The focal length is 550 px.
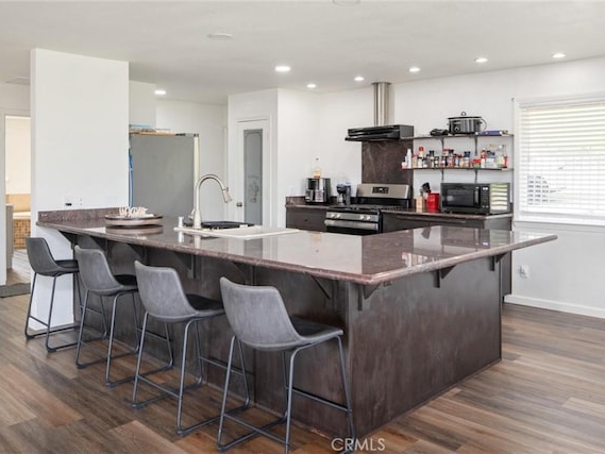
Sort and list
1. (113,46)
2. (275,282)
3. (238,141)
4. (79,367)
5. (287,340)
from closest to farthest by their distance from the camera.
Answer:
(287,340)
(275,282)
(79,367)
(113,46)
(238,141)

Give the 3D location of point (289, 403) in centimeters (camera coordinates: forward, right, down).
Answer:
(244, -6, 78)

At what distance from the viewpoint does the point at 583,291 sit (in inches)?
211

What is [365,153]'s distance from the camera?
6.85 metres

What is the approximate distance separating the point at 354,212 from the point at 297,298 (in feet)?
11.0

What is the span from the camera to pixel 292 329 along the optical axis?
95.7 inches

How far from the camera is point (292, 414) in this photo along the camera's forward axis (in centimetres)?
300

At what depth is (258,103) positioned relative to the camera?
23.0 ft

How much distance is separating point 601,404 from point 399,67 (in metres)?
3.57

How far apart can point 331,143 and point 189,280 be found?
4.00 metres

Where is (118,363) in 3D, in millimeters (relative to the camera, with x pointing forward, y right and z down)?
(3894, -1301, 962)

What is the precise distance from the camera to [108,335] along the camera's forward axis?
4.53 metres

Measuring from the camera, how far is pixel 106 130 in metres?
5.11

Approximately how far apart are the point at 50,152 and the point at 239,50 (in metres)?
1.85

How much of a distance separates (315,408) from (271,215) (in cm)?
432

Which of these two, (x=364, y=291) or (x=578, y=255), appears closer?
(x=364, y=291)

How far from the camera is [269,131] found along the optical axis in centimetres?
692

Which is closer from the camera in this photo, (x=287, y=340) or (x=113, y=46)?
(x=287, y=340)

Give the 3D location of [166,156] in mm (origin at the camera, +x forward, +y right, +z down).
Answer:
(5746, -1419, -731)

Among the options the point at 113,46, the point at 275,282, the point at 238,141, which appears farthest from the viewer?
the point at 238,141

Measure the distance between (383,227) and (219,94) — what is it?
2.92 m

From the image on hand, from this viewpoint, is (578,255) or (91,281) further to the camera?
(578,255)

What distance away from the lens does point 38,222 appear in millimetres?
4698
